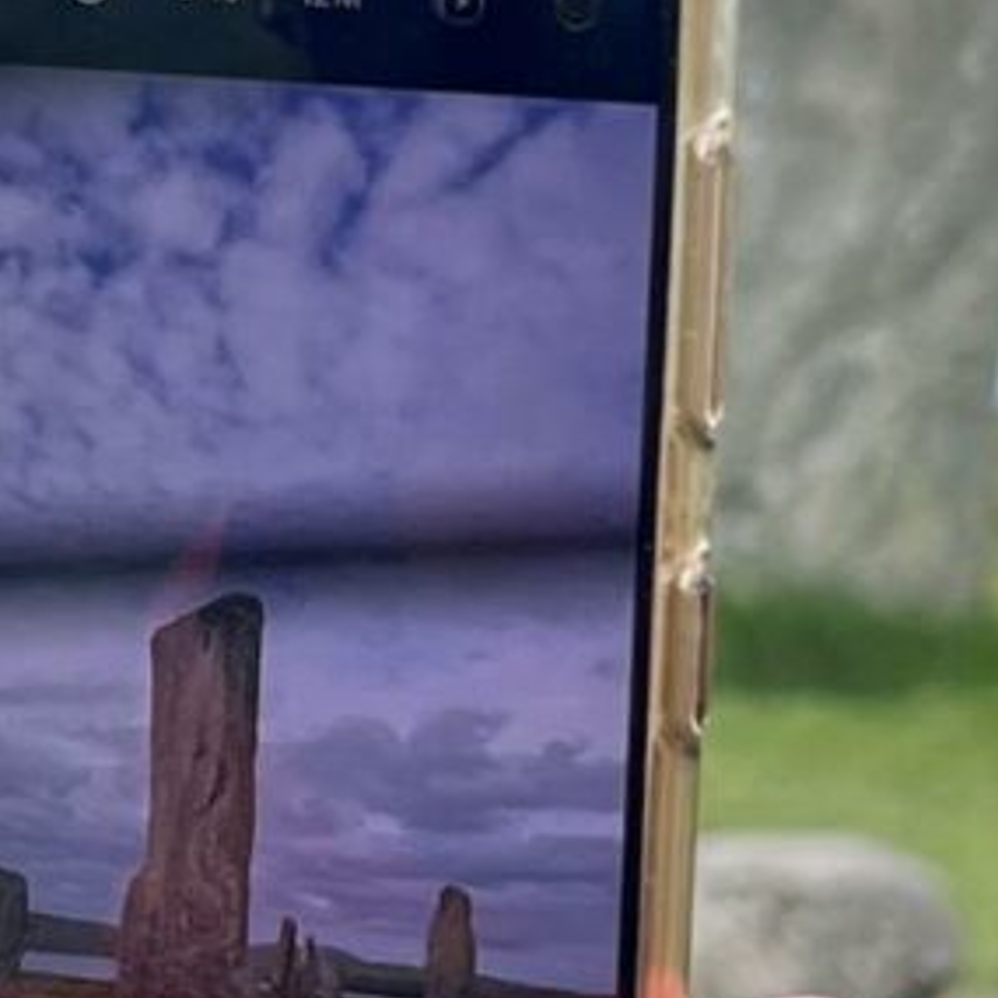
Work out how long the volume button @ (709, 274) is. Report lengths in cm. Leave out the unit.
2.4
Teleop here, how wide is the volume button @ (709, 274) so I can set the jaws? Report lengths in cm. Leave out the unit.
0.3
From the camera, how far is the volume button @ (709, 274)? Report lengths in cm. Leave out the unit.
38.9
